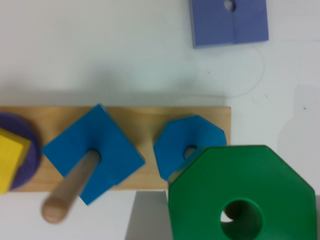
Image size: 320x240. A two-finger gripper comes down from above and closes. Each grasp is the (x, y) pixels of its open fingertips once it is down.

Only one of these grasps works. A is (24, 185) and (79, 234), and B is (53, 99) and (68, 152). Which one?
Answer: A

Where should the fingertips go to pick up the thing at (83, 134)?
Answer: [[39, 152], [90, 236]]

